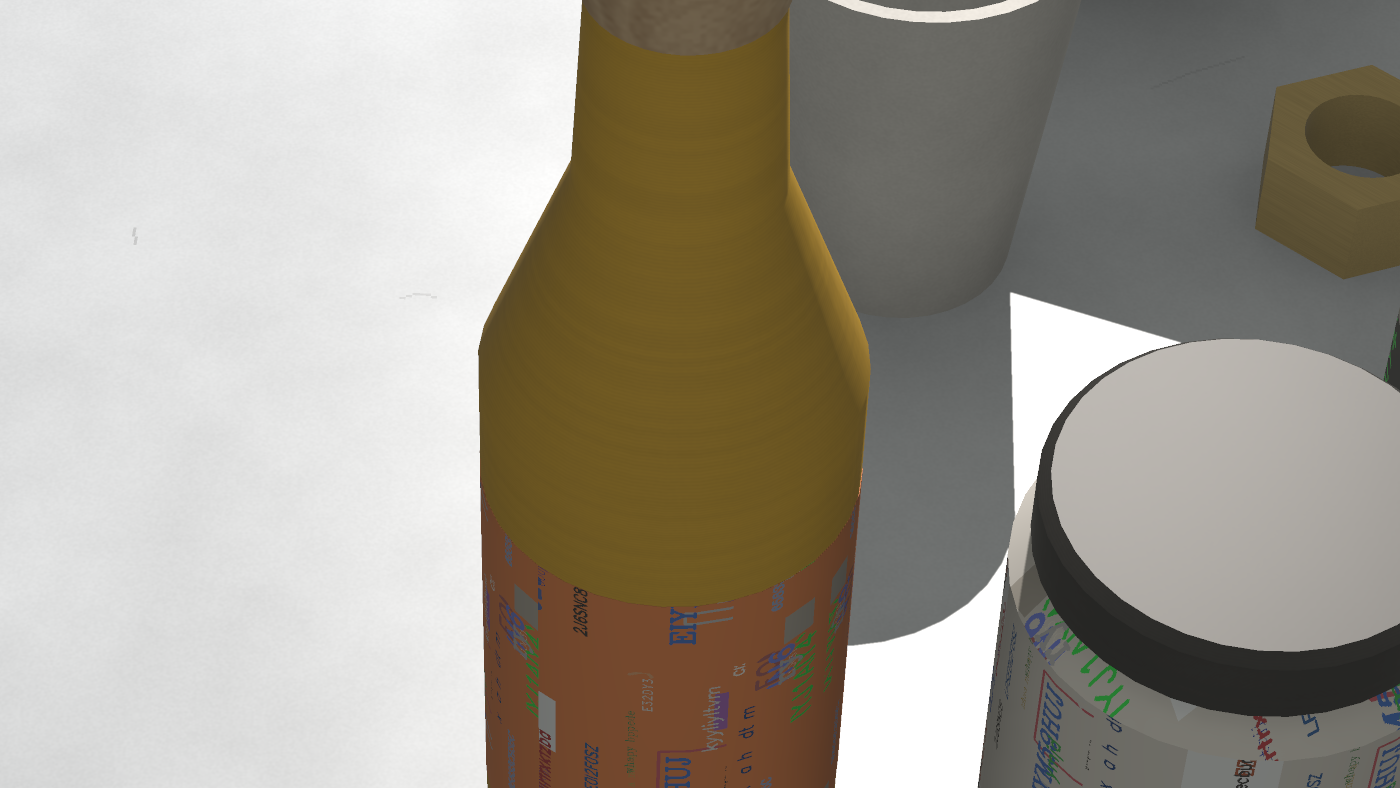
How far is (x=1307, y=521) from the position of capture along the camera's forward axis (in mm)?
596

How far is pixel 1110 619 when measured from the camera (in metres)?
0.586

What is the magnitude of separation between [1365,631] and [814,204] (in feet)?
0.736

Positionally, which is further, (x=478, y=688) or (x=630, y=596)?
(x=478, y=688)

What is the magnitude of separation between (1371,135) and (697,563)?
28.7 centimetres

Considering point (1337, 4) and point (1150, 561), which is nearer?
point (1150, 561)

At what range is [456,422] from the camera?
2.544 feet

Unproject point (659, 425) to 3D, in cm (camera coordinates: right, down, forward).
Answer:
(-0.6, 0.5, 57.2)

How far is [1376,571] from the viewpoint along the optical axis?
590mm

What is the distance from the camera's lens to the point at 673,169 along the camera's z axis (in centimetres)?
54.8

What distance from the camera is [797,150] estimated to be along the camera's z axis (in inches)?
30.39

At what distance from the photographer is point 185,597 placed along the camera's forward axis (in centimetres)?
74.3

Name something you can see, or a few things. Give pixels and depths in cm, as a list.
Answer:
- nut [1326, 196]: 79.8 cm

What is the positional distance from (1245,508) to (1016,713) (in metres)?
0.052

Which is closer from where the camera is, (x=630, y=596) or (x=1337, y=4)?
(x=630, y=596)

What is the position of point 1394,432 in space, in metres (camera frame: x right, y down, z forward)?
(0.108, 0.006, 0.609)

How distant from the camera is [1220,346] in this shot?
2.037ft

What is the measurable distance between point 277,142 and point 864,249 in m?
0.133
